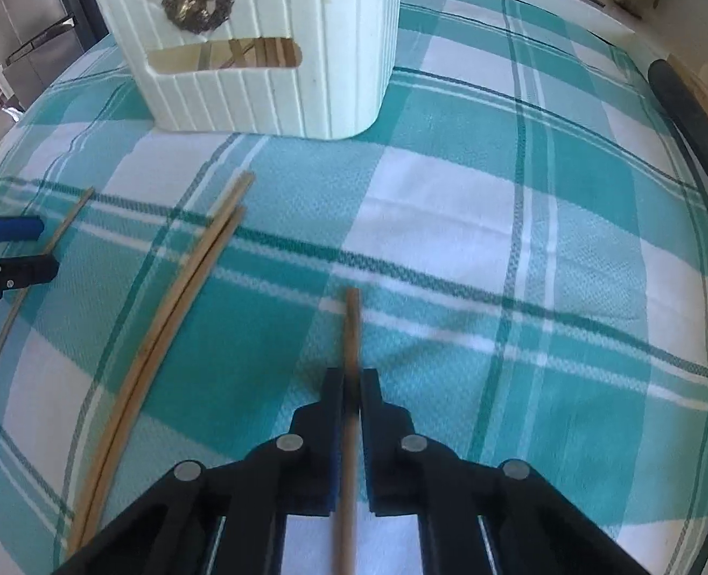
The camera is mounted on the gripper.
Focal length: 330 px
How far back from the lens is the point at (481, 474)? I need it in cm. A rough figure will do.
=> About 7 cm.
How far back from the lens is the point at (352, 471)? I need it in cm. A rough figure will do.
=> About 11 cm.
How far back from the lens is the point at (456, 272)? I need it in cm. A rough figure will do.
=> About 14 cm.
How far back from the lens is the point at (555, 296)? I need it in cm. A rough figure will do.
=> About 14 cm.
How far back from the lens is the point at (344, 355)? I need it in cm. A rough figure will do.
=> About 13 cm.
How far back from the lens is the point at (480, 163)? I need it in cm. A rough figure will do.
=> About 17 cm.
